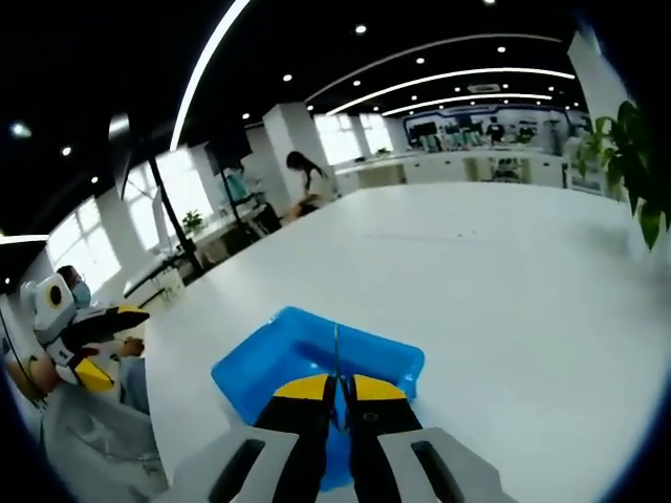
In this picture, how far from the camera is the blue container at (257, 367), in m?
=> 0.22 m.
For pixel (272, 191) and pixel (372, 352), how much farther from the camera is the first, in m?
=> 4.08 m.
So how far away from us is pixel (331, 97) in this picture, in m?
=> 3.78 m.
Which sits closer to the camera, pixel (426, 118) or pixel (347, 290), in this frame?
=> Pixel (347, 290).
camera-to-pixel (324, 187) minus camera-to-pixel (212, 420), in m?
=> 2.08 m.
